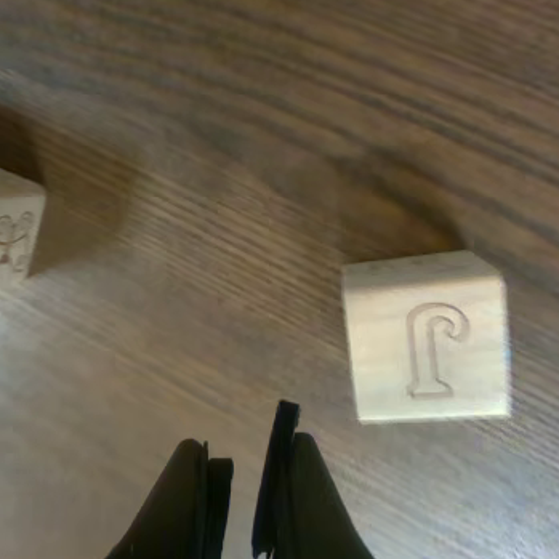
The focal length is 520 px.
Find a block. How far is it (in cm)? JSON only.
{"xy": [422, 301], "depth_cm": 10.3}
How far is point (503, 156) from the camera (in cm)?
12.1
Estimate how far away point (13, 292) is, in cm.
16.0
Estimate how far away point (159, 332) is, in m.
0.151
